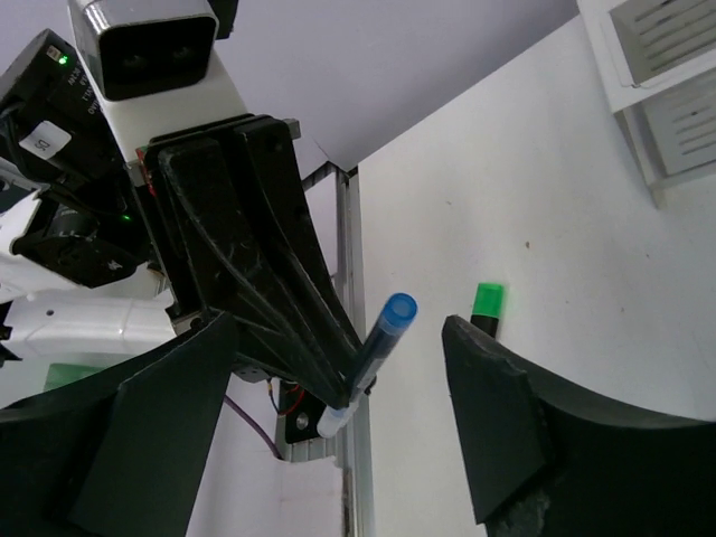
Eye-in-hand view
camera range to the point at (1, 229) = 31.3 cm.
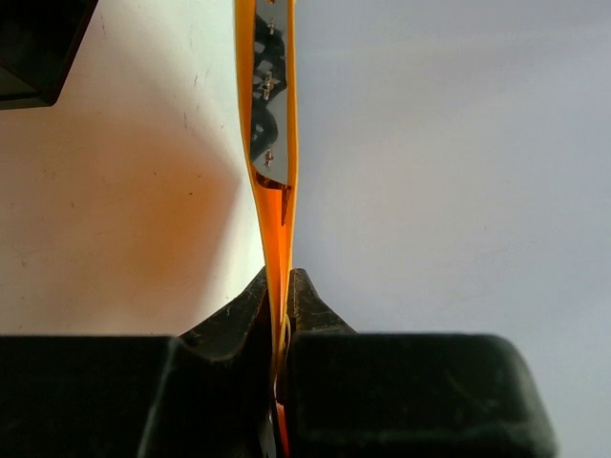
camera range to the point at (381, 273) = 60.1 cm.
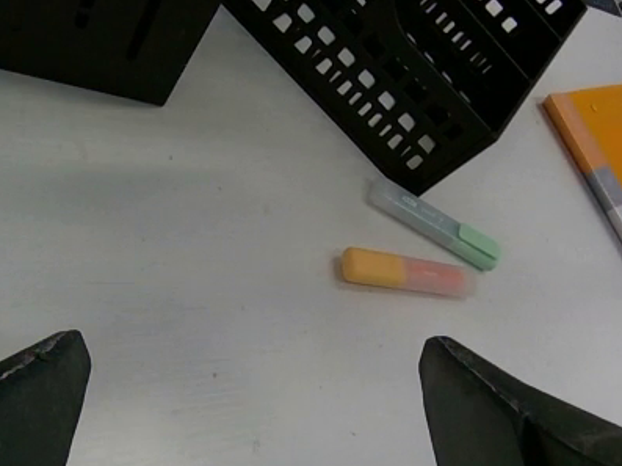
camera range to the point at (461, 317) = 45.6 cm.
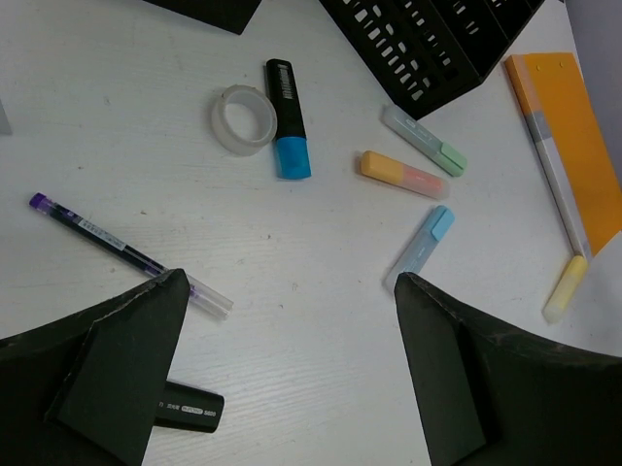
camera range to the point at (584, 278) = 54.9 cm.
